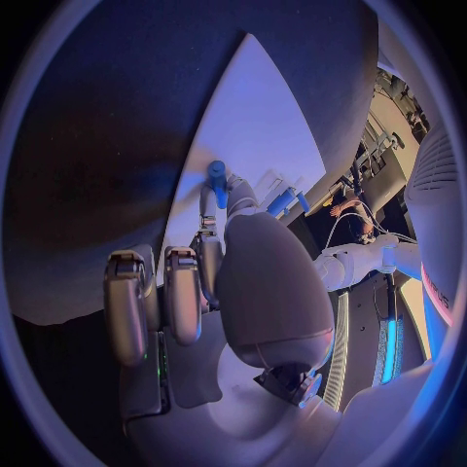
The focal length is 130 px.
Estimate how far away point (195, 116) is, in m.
0.068
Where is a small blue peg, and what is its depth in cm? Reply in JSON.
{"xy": [217, 182], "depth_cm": 11.2}
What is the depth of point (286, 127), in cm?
10.8
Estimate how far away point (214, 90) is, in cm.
6.1
